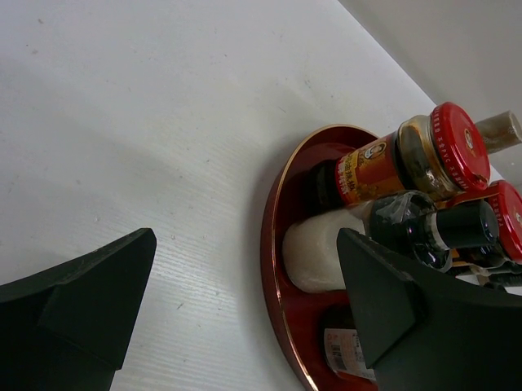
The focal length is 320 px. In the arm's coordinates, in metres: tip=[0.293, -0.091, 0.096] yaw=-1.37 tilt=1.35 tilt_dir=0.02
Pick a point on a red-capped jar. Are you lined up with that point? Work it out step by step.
Red-capped jar: pixel (424, 155)
Spot straight below the gripper: (170, 264)
Gap right in the picture: about 0.114 m
Gap up in the picture: about 0.066 m
Picture right, in the arm's axes = (cos(yaw), sin(yaw)) = (cos(-1.37), sin(-1.37)) = (0.199, -0.980)
Picture up, in the arm's axes = (-sin(yaw), cos(yaw)) = (0.980, 0.199)
Move = gap right * picture right + gap up * picture up = 0.114 * (0.199, -0.980) + 0.066 * (0.980, 0.199) = (0.087, -0.099) m
Target = tip + move = (0.293, -0.091) + (0.087, -0.099) = (0.380, -0.190) m
Length of the move = sqrt(0.087^2 + (-0.099)^2) = 0.132 m
Lined up (within 0.02 m)? 0.132 >= 0.02, so no
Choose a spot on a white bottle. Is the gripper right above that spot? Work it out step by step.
White bottle: pixel (314, 252)
Spot straight below the gripper: (170, 264)
Gap right in the picture: about 0.094 m
Gap up in the picture: about 0.014 m
Picture right, in the arm's axes = (cos(yaw), sin(yaw)) = (cos(-1.37), sin(-1.37)) = (0.199, -0.980)
Picture up, in the arm's axes = (-sin(yaw), cos(yaw)) = (0.980, 0.199)
Move = gap right * picture right + gap up * picture up = 0.094 * (0.199, -0.980) + 0.014 * (0.980, 0.199) = (0.032, -0.089) m
Target = tip + move = (0.293, -0.091) + (0.032, -0.089) = (0.325, -0.180) m
Length of the move = sqrt(0.032^2 + (-0.089)^2) = 0.095 m
Lined up (within 0.02 m)? 0.095 >= 0.02, so no
